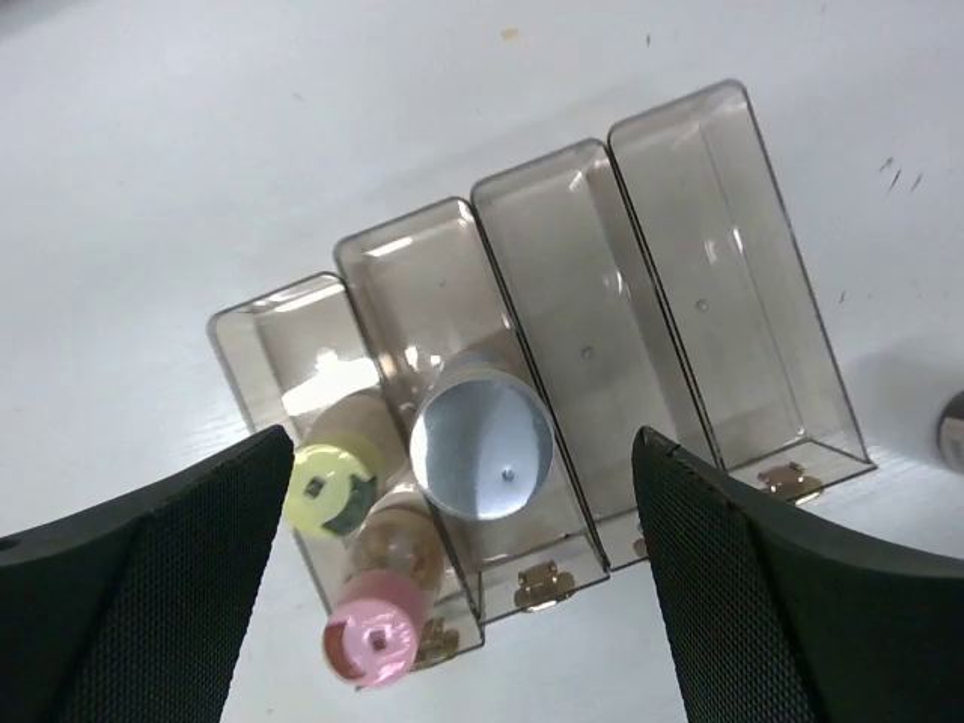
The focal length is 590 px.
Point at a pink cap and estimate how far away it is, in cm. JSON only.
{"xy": [372, 631], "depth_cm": 28.4}
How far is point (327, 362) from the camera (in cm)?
38.3
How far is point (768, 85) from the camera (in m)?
0.37
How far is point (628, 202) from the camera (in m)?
0.32
